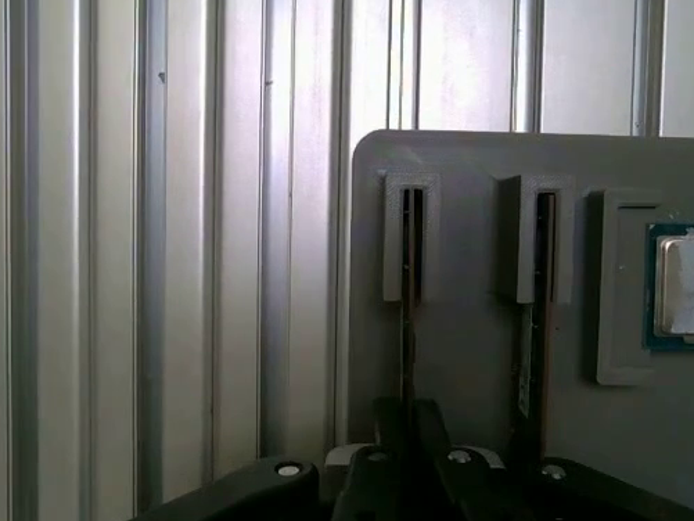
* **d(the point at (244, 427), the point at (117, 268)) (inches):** 2.5
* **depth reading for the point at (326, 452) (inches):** 7.0
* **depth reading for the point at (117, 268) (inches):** 6.9
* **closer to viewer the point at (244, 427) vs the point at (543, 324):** point at (543, 324)
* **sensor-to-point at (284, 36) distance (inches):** 6.7
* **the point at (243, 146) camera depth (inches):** 6.8
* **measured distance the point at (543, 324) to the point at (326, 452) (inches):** 3.1
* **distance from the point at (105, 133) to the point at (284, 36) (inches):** 2.5
